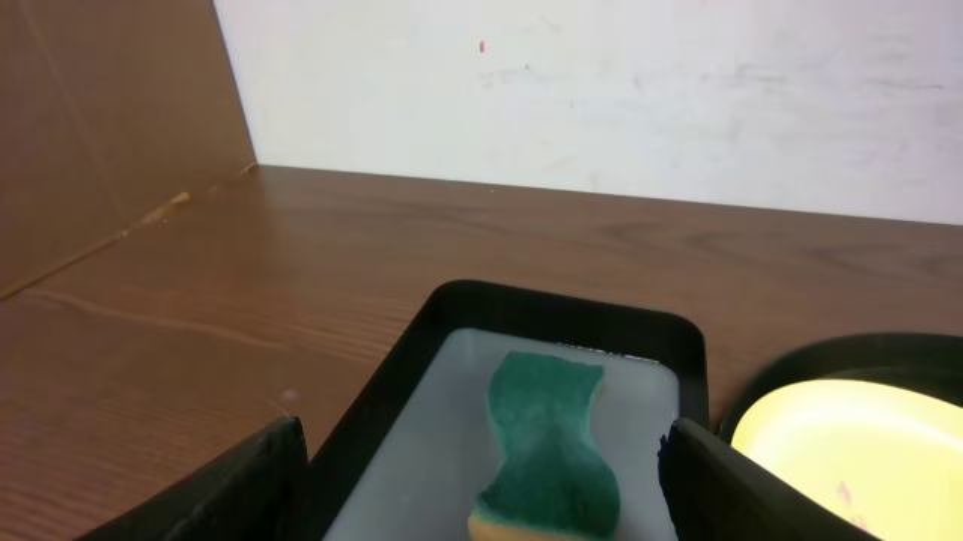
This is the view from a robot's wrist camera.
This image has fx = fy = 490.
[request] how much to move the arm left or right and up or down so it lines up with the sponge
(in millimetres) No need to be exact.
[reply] right: 31, then down: 125
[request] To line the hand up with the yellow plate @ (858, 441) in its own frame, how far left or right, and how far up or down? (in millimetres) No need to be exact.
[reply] right: 219, then down: 142
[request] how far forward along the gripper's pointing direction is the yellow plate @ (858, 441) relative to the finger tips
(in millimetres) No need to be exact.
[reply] 140
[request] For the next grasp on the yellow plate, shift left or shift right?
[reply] right
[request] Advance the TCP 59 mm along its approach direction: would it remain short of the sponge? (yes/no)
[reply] yes
